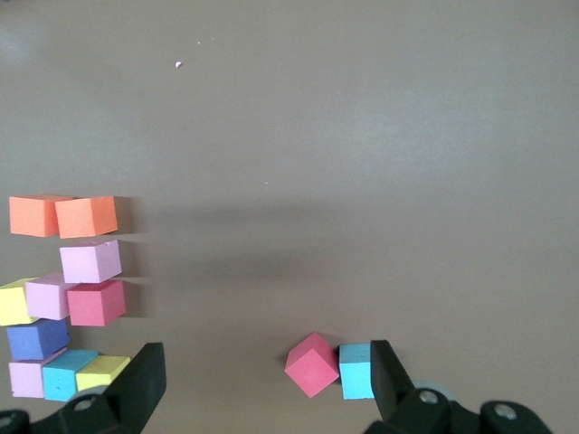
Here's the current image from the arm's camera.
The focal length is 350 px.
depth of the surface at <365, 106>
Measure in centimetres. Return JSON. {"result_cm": 51.5}
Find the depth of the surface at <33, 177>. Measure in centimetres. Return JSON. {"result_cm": 60.7}
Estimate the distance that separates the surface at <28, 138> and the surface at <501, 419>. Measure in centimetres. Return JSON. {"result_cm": 74.2}
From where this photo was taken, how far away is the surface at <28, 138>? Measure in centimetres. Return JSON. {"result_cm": 59.7}
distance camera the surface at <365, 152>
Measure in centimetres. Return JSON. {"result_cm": 52.5}
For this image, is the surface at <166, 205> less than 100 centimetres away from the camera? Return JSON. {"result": true}
